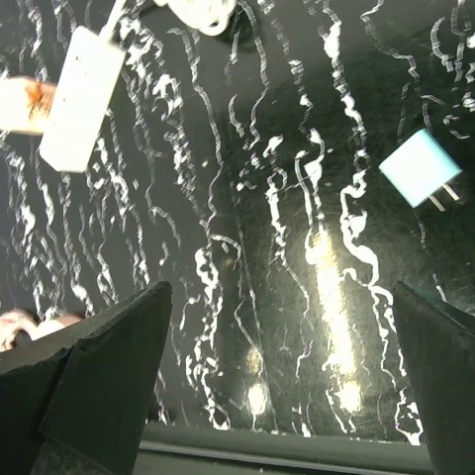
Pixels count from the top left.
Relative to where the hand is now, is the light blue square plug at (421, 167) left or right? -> right
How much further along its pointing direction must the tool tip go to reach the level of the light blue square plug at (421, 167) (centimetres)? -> 14.3
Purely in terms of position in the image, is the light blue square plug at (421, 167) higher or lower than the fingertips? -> higher
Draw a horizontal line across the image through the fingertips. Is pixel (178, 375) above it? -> no
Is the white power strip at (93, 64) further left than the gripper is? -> yes
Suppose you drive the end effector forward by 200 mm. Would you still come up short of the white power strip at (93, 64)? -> yes
